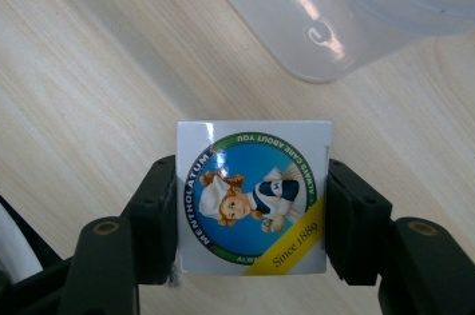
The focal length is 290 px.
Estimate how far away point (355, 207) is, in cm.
7.4
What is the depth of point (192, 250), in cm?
8.9
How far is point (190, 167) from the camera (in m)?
0.09
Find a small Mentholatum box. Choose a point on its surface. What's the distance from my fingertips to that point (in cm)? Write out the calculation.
Where the fingertips would meet: pixel (244, 176), depth ≈ 11.2 cm
Small Mentholatum box: pixel (252, 163), depth ≈ 8.5 cm
Forward = object depth − fingertip depth = 8.5 − 11.2 = -2.7 cm
Right of the fingertips ≈ 0.0 cm
Down from the fingertips ≈ -0.5 cm
Total distance = √(forward² + right² + down²) = √((-2.7)² + 0.0² + (-0.5)²) = 2.7 cm
